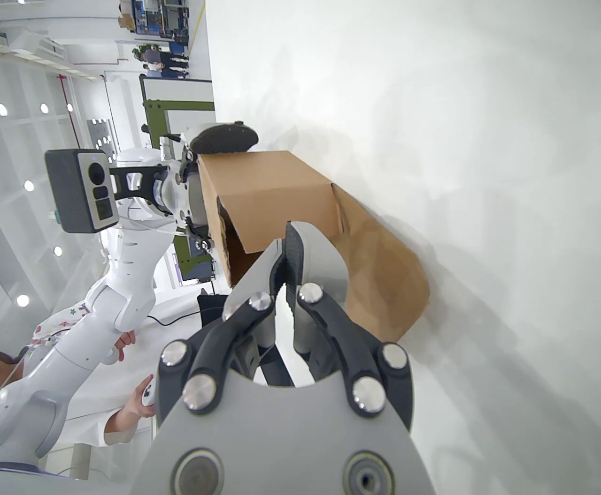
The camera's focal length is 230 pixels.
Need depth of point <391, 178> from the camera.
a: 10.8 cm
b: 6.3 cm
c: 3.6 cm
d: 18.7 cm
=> a: 10.8 cm
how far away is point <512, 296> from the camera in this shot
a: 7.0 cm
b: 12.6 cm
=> a: 7.0 cm
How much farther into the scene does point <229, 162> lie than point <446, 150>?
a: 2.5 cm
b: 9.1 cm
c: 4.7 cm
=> b: 9.1 cm
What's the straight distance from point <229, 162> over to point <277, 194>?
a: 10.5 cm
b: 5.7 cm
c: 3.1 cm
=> b: 5.7 cm
